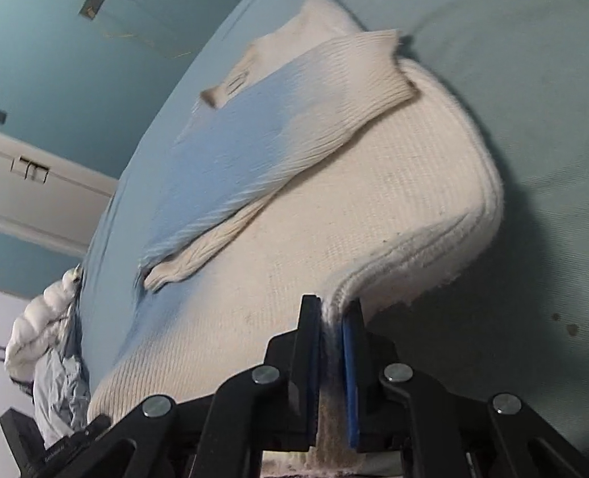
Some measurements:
The spot at (81, 318) is more remote from the camera than the spot at (468, 410) by 1006 millimetres.
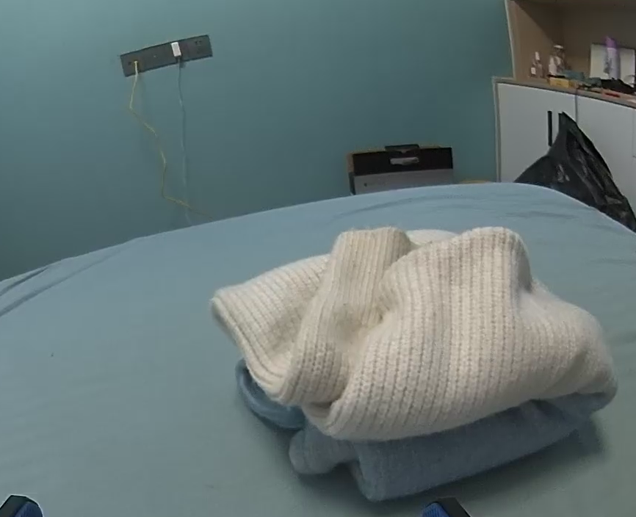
The spot at (211, 35) is more remote from the camera than the spot at (169, 308) by 1063 millimetres.
